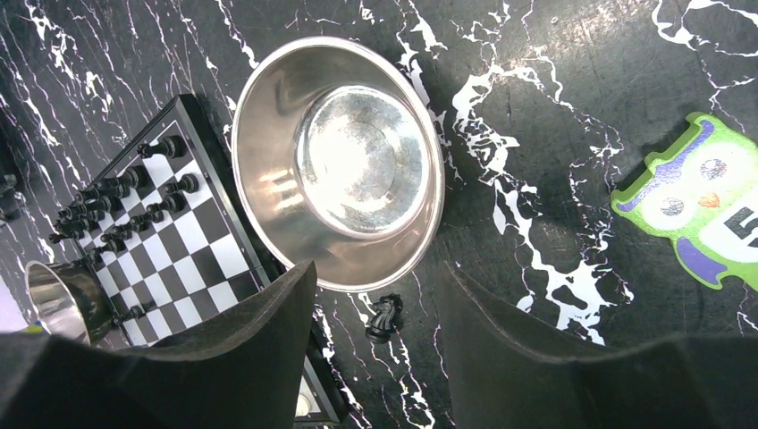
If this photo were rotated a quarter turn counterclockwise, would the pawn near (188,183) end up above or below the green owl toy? below
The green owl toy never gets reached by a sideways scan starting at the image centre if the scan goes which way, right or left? left
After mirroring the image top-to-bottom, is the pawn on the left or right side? left
